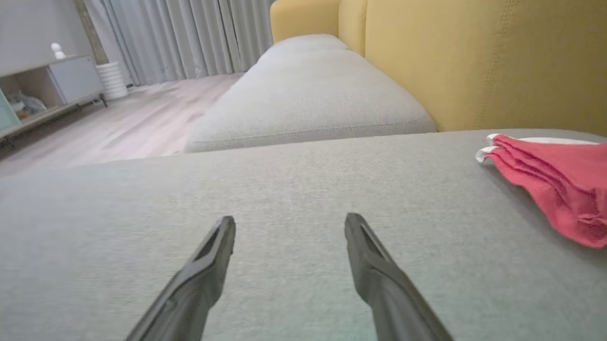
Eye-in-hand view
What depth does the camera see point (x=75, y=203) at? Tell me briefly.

Looks like 30.3 cm.

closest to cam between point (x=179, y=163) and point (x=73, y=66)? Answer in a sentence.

Point (x=179, y=163) is closer.

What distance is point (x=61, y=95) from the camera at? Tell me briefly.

219.7 cm or so.

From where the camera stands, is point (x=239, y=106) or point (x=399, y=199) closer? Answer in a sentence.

Point (x=399, y=199) is nearer the lens.

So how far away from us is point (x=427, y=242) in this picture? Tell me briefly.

Somewhere near 20.3 cm.

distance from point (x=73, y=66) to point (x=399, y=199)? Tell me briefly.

Estimated: 312.5 cm.

